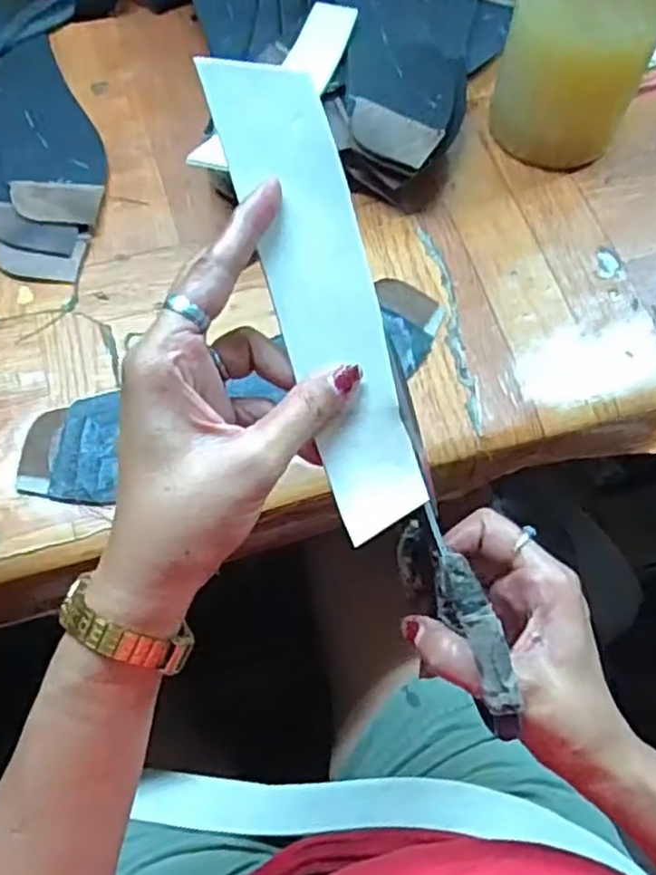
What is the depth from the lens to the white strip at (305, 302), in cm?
29.8
